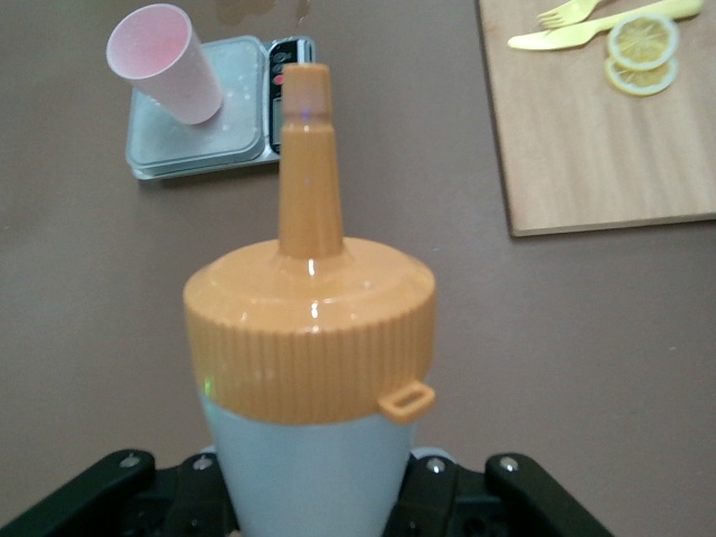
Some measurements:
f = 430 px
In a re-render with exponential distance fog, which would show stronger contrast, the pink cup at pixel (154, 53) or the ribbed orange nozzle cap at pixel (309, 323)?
The ribbed orange nozzle cap.
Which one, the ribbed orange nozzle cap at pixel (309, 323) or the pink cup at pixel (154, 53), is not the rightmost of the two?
The pink cup.
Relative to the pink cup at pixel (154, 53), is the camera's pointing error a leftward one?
No.
